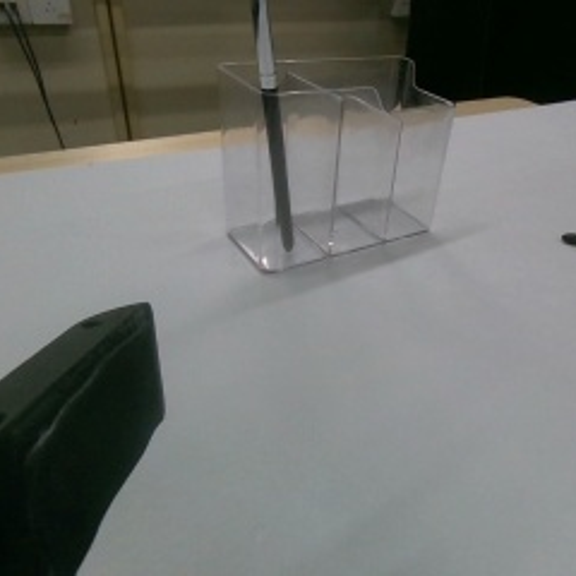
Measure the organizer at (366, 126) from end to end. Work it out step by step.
Actual size ≈ 13.0 cm
Edge pixels: (223, 168), (441, 158)
Apparent size = √((441 − 223)² + (168 − 158)²) = 218 px
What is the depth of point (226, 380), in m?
0.227
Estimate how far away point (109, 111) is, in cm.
136.8
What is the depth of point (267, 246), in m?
0.284
